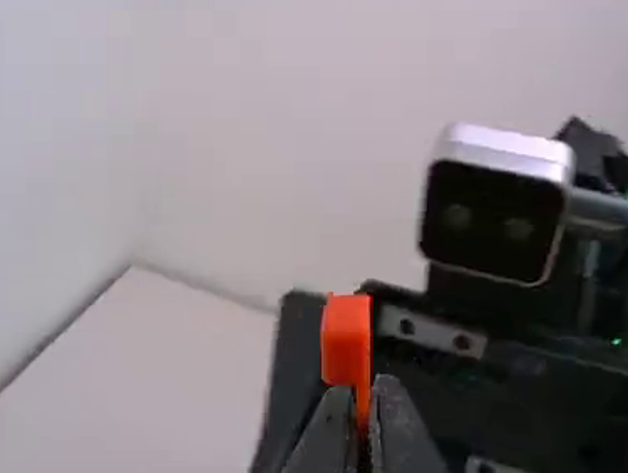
the point at (233,272) depth: 105.5 cm
depth difference (the point at (275,98) farther than the point at (131,467)): 19.3 cm
the point at (131,467) distance from the point at (233,272): 37.9 cm
the point at (185,34) or the point at (406,353) farther away: The point at (185,34)
